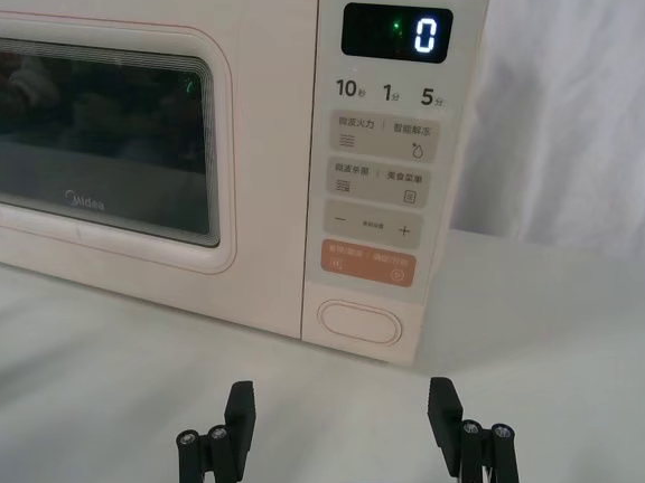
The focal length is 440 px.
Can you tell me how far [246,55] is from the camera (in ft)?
0.795

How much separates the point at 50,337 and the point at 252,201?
0.188 meters

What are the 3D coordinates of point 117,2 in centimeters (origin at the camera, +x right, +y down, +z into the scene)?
(-11.7, -13.6, 24.9)

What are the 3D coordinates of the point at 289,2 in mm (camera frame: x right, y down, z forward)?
(-17, -121, 224)

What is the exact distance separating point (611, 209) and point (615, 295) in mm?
182

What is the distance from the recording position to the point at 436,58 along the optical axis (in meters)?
0.216

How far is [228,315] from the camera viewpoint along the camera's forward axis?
0.332 metres

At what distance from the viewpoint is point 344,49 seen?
226 millimetres

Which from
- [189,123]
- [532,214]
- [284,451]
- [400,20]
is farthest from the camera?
[532,214]

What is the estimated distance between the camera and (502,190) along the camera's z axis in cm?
58.4

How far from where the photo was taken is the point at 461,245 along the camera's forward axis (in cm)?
50.0

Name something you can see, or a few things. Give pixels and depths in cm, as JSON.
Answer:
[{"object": "orange key", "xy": [368, 262], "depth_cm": 27.6}, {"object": "button", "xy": [360, 323], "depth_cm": 29.8}]

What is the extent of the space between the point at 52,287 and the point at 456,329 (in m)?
0.344

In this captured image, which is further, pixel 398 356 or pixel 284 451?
pixel 398 356

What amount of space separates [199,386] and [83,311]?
130 millimetres

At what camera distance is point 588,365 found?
34.0 centimetres

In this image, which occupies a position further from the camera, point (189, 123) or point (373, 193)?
point (189, 123)

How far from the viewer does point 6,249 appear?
0.372m
